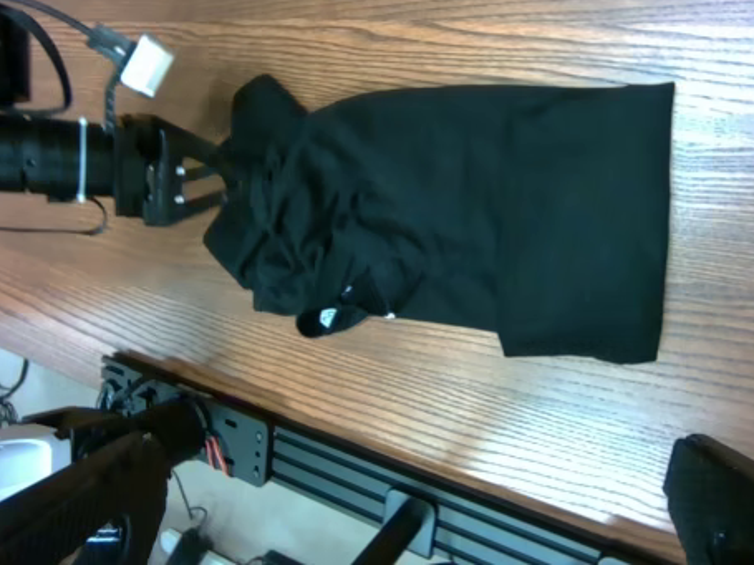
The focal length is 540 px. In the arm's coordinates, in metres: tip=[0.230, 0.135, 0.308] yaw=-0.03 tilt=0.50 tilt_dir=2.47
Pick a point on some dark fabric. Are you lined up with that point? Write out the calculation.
Dark fabric: at (456, 206)
Where the gripper would land: (596, 262)
Gap right in the image: about -0.102 m
Gap up in the image: about 0.036 m
Image right, in the arm's axes = (cos(yaw), sin(yaw)) = (cos(-0.03), sin(-0.03)) = (1.000, -0.030)
Image up, in the arm's axes = (-sin(yaw), cos(yaw)) = (0.030, 1.000)
Move = gap right * image right + gap up * image up = -0.102 * (1.000, -0.030) + 0.036 * (0.030, 1.000) = (-0.101, 0.039) m
New position = tip + move = (0.230, 0.135) + (-0.101, 0.039) = (0.129, 0.174) m
Distance to move = sqrt((-0.101)^2 + 0.039^2) = 0.108 m
Lined up (within 0.02 m)? 0.108 >= 0.02, so no
